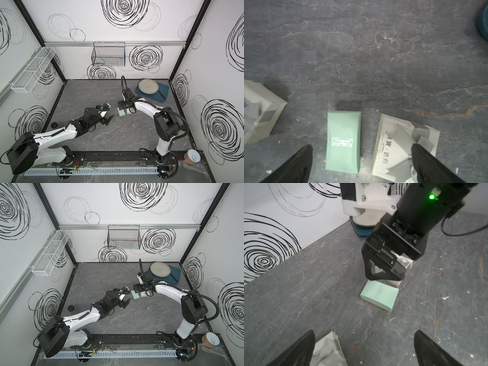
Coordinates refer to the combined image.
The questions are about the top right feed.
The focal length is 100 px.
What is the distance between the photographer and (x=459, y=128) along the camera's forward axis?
0.535 ft

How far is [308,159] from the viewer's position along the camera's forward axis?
8.6 centimetres

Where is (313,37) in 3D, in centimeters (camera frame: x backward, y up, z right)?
(-19.9, 10.0, -10.5)

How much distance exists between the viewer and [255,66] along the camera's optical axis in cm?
20.7

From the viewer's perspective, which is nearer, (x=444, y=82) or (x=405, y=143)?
(x=405, y=143)

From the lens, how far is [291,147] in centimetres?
18.7

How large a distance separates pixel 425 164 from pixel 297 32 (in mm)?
277

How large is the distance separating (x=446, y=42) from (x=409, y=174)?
19.7 centimetres

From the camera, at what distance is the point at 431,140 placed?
0.13 m

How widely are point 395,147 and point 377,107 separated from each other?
0.206 feet

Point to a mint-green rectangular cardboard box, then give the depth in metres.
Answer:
(343, 141), 0.149 metres

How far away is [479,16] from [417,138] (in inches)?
8.35

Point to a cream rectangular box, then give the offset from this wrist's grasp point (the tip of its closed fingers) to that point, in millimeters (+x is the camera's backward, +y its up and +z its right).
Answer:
[387,142], offset (-41, -13, 30)

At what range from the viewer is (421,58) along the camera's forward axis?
0.581 feet

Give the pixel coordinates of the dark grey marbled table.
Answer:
(362, 55)

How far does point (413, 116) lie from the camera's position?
0.17 m

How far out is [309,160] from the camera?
8.7 centimetres

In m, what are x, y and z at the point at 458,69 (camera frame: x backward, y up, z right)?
(-0.170, 0.033, 0.149)

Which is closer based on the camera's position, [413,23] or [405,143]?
[405,143]

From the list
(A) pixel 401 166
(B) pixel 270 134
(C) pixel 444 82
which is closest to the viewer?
(A) pixel 401 166
